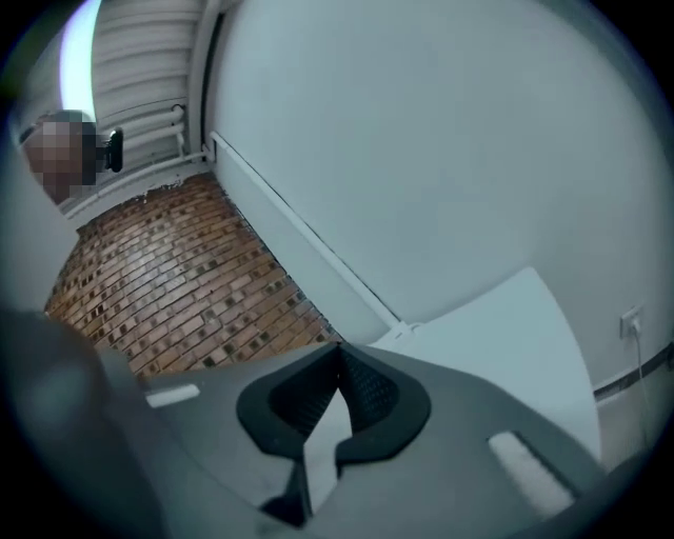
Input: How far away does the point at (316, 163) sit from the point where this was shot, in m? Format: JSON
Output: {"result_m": 0.432}
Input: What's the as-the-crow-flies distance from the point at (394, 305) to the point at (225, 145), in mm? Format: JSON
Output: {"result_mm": 1191}
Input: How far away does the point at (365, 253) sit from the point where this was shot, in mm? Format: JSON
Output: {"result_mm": 471}
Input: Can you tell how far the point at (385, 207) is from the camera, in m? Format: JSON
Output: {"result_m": 0.370}
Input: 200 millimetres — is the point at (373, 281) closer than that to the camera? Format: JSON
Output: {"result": false}
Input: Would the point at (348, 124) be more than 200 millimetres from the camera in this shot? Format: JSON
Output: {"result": true}
